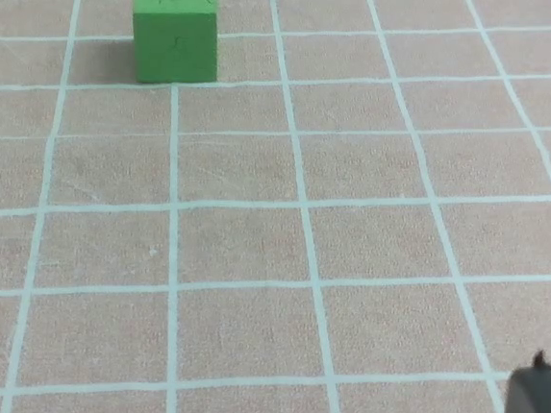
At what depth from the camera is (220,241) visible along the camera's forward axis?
1.033 feet

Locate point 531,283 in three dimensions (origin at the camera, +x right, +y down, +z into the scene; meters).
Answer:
(0.088, 0.027, 0.306)

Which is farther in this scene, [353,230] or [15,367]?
[353,230]

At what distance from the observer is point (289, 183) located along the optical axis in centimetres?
34.0

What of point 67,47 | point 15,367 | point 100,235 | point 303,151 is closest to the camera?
point 15,367

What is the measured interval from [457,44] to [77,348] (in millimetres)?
240

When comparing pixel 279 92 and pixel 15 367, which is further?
pixel 279 92

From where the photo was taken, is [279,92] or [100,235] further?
[279,92]

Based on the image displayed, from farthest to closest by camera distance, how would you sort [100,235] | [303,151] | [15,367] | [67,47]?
[67,47]
[303,151]
[100,235]
[15,367]

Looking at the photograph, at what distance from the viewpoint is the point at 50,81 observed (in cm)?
38.5

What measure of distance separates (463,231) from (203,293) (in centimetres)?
10.0

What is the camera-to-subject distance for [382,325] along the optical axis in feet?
0.949

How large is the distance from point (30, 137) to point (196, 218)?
0.085 m

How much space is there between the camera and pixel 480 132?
0.369 metres

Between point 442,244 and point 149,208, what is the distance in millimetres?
109

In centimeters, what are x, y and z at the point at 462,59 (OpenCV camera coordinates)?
(8.6, -6.8, 41.1)

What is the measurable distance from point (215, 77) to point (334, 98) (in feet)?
0.174

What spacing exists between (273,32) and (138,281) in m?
0.173

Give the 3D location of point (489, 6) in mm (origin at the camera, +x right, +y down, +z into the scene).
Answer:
(107, -101, 447)

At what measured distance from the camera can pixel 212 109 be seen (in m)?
0.375

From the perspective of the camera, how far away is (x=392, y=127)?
0.370 meters

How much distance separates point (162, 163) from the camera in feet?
1.133

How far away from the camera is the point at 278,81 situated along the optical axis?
39.2cm
